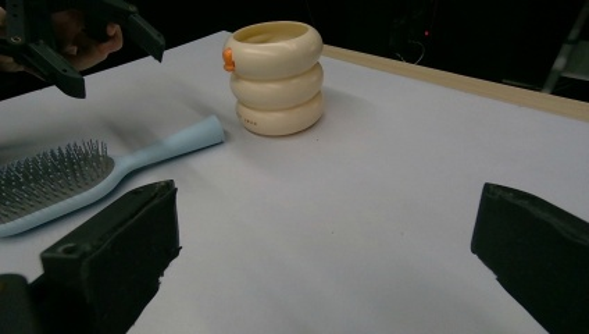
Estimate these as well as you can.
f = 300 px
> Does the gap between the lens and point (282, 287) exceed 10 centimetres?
yes
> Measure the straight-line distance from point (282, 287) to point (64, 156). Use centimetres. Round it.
That's roughly 26 centimetres.
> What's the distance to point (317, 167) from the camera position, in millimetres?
It's about 290 millimetres away.
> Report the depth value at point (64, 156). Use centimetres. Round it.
About 30 centimetres from the camera.
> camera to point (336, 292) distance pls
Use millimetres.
Approximately 192 millimetres.
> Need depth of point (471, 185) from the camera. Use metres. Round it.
It's about 0.25 metres away.
